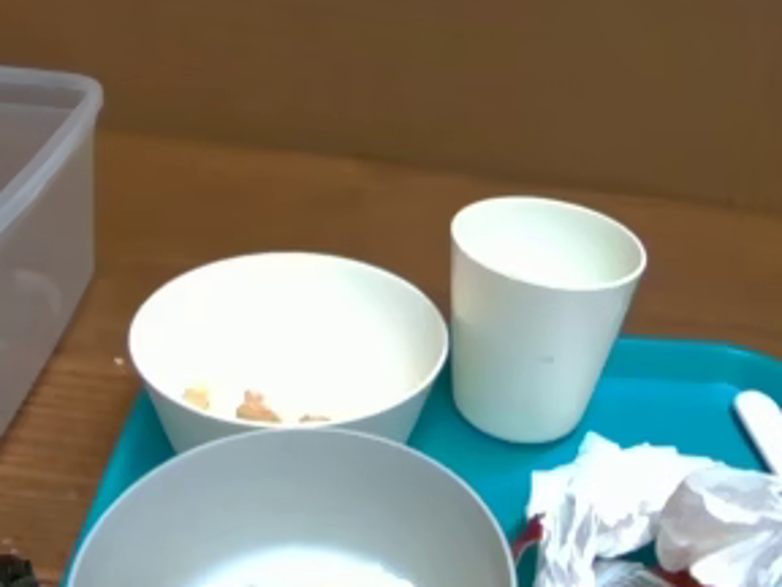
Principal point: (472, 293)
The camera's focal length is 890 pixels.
What is the 3D position of the small white cup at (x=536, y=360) relative to the camera, given as x, y, z in millimetres with axes x right, y down, z forward? (25, 26, 336)
